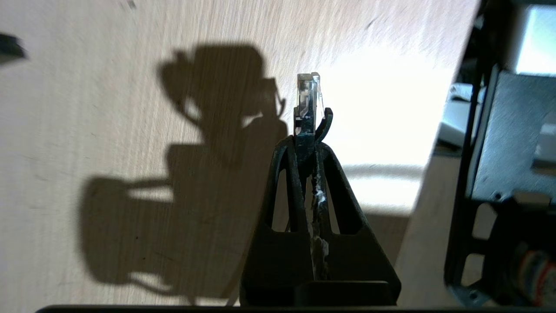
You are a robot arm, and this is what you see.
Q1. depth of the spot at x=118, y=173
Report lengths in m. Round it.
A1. 0.23 metres.

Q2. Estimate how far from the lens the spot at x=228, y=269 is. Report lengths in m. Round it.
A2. 0.23 metres.

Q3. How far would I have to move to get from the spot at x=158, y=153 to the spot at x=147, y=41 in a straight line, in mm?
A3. 83 millimetres.

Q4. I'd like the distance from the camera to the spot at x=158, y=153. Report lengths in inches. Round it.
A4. 9 inches.

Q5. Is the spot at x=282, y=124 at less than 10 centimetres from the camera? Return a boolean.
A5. False

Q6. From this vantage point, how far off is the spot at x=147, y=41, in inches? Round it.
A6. 8 inches.

